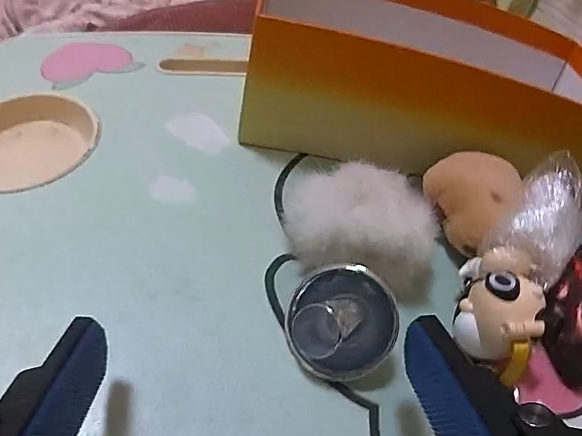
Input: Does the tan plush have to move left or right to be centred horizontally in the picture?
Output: left
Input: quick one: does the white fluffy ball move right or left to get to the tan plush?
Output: right
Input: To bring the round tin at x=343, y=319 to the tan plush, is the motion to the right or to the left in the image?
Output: right
